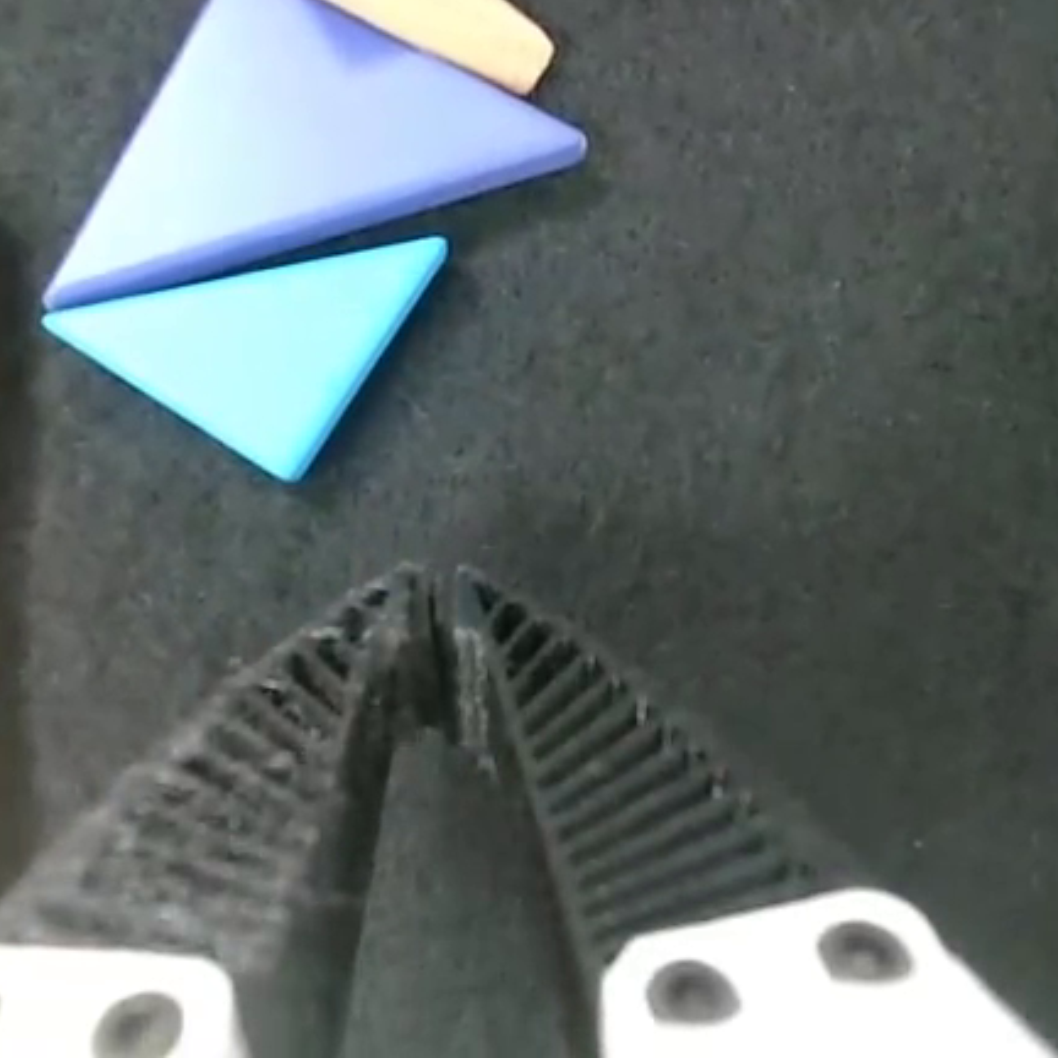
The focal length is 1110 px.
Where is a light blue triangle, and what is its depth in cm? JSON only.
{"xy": [270, 346], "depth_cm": 13.5}
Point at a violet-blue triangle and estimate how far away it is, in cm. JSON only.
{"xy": [304, 140], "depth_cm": 13.6}
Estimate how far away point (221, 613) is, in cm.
14.1
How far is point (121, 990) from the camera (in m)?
0.07
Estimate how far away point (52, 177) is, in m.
0.14
